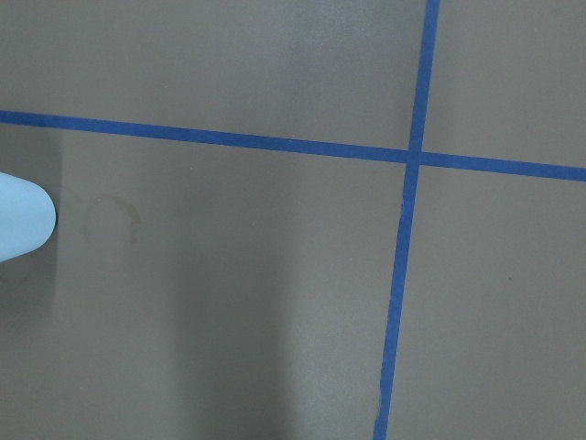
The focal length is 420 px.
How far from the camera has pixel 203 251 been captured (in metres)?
0.335

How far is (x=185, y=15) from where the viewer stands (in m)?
0.328

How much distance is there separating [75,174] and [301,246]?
190 millimetres

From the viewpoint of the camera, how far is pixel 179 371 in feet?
1.116

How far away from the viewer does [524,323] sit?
325 mm

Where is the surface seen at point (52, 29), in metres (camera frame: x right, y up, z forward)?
(-0.191, 0.150, 0.333)

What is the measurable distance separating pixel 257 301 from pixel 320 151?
5.00 inches

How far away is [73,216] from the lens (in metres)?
0.340

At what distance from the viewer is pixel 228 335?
33.7 cm

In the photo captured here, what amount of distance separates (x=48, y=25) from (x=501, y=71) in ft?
1.160

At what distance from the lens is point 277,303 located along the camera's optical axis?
1.096ft

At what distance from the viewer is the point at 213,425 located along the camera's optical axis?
13.42 inches

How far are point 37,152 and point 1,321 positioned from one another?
142 millimetres

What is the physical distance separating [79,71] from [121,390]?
258 millimetres

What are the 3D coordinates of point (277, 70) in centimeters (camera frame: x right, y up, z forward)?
(-1.2, 11.4, 32.6)

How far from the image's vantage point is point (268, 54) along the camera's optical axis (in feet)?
1.069

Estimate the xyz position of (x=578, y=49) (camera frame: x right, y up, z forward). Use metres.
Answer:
(0.213, 0.126, 0.314)

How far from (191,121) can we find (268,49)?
8.2 centimetres
